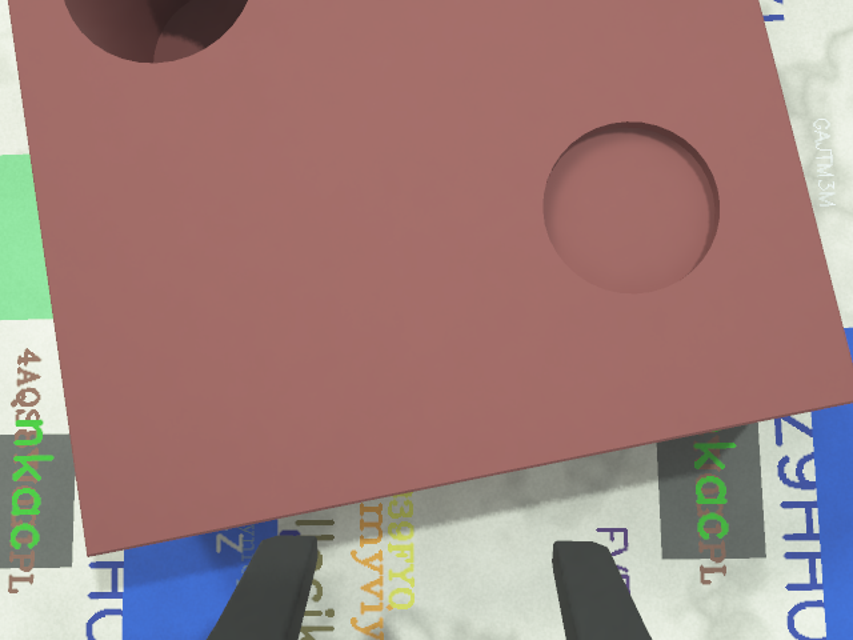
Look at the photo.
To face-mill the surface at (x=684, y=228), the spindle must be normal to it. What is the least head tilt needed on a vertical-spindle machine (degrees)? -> 0 degrees
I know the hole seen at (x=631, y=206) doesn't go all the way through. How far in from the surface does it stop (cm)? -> 0.3 centimeters
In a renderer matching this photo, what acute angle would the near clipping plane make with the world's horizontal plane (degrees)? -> 7 degrees
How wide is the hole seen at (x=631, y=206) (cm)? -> 3.4 centimeters
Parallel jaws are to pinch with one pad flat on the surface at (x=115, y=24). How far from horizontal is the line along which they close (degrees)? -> 0 degrees
